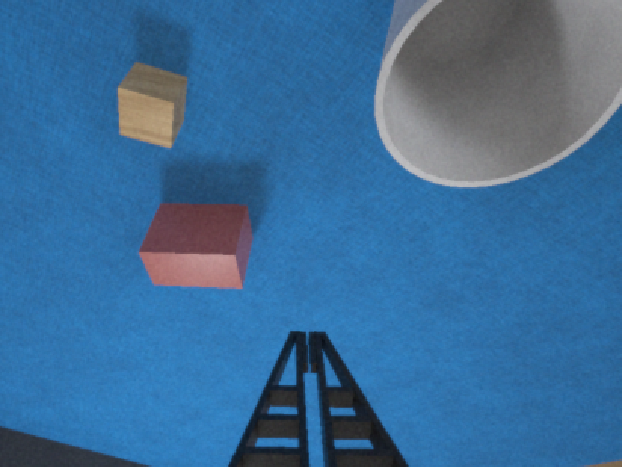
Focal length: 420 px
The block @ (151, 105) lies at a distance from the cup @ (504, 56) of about 18 cm.
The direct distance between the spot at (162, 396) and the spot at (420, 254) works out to 46 cm.
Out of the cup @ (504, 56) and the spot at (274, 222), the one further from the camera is the spot at (274, 222).
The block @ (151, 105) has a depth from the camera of 23 cm.
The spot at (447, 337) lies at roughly 43 cm from the camera.
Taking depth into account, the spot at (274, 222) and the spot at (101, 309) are 24 cm apart.
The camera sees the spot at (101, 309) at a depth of 43 cm.
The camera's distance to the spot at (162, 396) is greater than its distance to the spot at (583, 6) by 43 cm.
